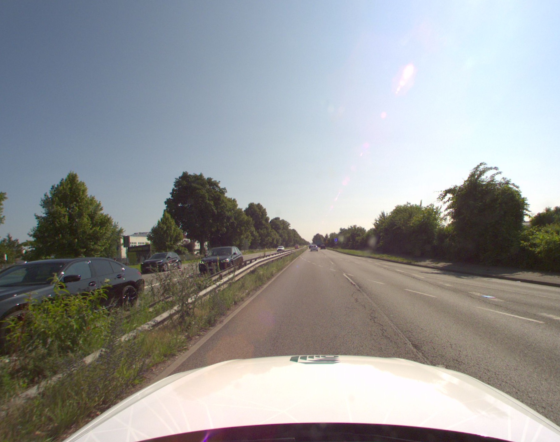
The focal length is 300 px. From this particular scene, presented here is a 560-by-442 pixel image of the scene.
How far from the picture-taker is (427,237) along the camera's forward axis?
26452mm

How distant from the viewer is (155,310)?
606 centimetres

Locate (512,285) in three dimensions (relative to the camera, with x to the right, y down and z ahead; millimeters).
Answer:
(9014, 2459, 10497)

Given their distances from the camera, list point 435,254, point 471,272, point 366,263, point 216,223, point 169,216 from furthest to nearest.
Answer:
point 216,223 → point 169,216 → point 435,254 → point 366,263 → point 471,272

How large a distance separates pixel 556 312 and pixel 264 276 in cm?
891

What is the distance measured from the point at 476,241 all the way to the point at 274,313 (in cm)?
1796

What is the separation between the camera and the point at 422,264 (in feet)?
66.0

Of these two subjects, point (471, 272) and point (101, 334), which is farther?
point (471, 272)

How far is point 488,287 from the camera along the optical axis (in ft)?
32.7

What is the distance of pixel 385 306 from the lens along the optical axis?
6.86m

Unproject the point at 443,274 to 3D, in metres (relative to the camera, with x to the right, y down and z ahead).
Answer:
(8.71, 2.79, 14.83)

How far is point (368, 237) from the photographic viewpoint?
5701 centimetres

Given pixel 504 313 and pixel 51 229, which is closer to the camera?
pixel 504 313

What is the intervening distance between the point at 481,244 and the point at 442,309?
50.8ft

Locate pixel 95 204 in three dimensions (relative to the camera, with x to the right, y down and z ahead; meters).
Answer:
(-19.85, -1.59, 34.89)

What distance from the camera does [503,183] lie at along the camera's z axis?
59.0ft

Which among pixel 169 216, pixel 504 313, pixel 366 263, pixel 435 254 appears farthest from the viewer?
pixel 169 216

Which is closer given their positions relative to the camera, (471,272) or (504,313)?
(504,313)

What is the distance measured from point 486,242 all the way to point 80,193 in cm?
3839

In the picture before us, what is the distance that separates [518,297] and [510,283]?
4.08m

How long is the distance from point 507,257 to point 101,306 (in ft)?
66.6

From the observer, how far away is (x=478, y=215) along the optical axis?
18.1 m

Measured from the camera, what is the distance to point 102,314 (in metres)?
4.28
